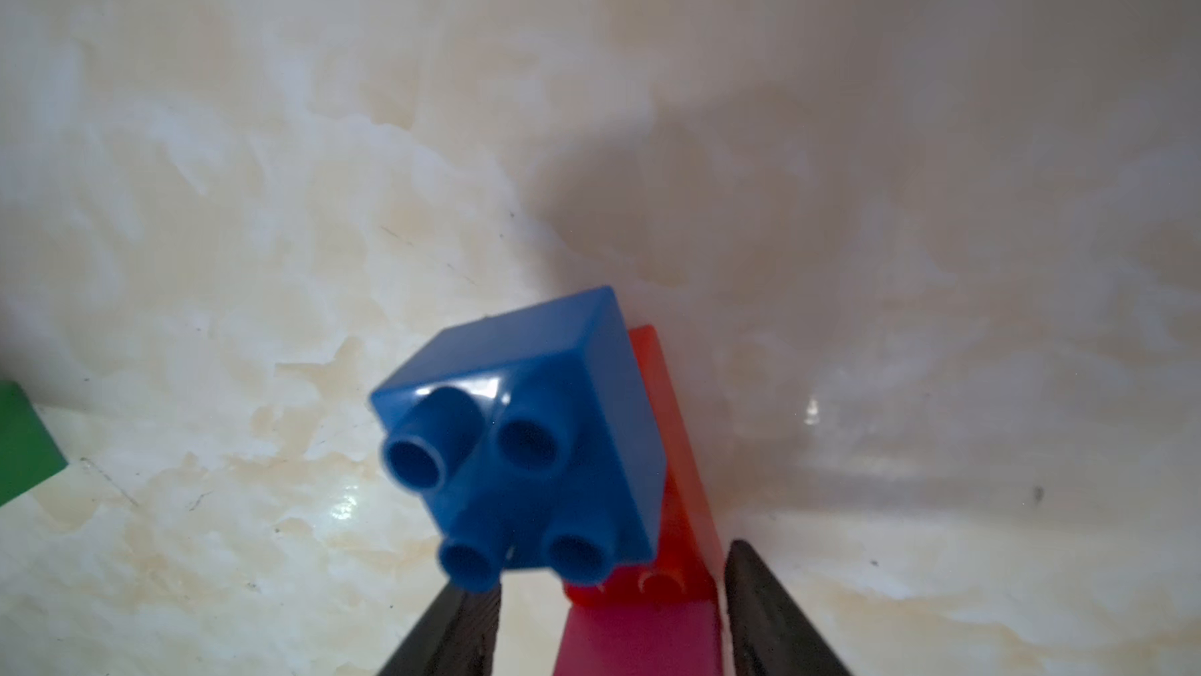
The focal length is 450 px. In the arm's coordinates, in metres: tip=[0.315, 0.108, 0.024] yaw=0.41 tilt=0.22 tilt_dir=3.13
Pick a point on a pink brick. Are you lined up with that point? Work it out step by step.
Pink brick: pixel (637, 668)
Spot straight below the gripper: (614, 575)
Offset right in the picture ≈ 0.007 m
Offset up in the picture ≈ -0.009 m
Picture right, in the arm's axes = (cos(yaw), sin(yaw)) = (cos(0.41), sin(0.41)) = (0.917, 0.399)
Picture up, in the arm's axes = (-sin(yaw), cos(yaw)) = (-0.399, 0.917)
Move = offset right × picture right + offset up × picture up = 0.007 × (0.917, 0.399) + (-0.009) × (-0.399, 0.917) = (0.010, -0.005) m
Goal = tip + move = (0.315, 0.108) + (0.010, -0.005) = (0.325, 0.103) m
Distance to move = √(0.010² + (-0.005)²) = 0.011 m
Lined up (within 0.02 m)? 0.011 < 0.02, so yes
